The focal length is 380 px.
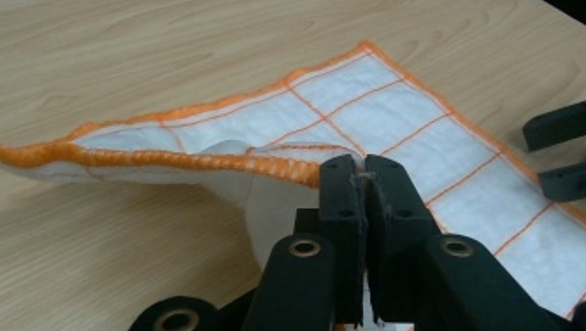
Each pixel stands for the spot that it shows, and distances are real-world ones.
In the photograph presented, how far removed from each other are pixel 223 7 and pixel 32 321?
0.259 meters

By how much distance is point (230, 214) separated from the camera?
0.199m

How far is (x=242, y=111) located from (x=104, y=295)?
131 mm

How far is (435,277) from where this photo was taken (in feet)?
0.212

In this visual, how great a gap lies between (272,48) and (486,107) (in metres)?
0.172

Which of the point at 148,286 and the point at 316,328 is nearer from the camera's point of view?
the point at 316,328

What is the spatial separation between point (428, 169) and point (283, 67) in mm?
128

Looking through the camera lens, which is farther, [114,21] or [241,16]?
[241,16]

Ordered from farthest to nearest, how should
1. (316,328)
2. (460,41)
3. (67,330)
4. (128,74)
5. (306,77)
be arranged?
1. (460,41)
2. (306,77)
3. (128,74)
4. (67,330)
5. (316,328)

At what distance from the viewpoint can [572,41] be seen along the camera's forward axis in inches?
14.70

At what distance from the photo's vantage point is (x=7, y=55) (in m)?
0.257

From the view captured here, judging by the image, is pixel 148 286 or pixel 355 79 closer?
pixel 148 286

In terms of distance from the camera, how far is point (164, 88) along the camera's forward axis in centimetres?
25.4

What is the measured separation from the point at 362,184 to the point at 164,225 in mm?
126

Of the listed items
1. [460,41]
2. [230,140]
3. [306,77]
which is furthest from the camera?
[460,41]

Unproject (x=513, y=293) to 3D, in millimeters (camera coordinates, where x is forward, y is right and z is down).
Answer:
(57, 35, 20)

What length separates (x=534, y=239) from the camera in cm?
21.1

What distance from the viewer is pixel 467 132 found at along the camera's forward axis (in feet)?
0.863

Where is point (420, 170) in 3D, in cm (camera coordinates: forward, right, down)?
(23.4, 8.0, 0.3)

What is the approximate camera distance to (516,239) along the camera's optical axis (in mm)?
210

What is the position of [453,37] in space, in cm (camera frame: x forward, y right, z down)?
(34.3, 14.8, -11.8)

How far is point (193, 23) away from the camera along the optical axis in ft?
0.997

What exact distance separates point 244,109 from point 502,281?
0.686ft
